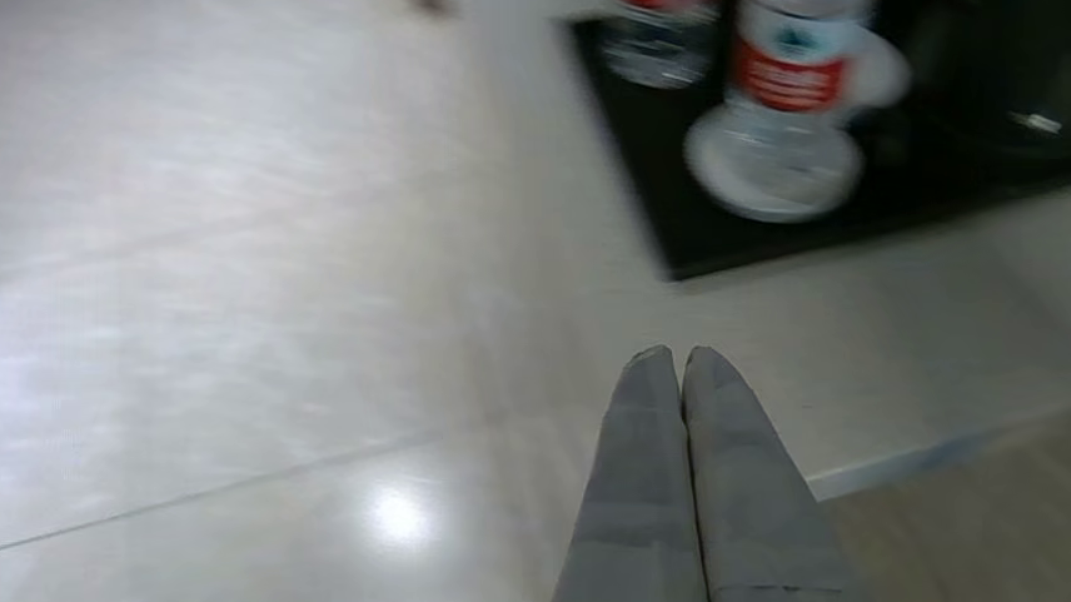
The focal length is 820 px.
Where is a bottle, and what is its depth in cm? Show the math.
Position in the image: (659, 25)
Edge pixels: (606, 23), (715, 23)
Apparent span = 715 - 606 = 109 px
Real span: about 7.4 cm
Distance from the camera = focal length * real span / apparent span = 820 * 7.4 / 109 = 55.7 cm
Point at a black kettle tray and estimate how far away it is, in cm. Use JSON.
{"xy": [927, 185], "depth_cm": 53.4}
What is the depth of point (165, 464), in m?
1.409
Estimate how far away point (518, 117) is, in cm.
57.8
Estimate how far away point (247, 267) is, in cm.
166.4
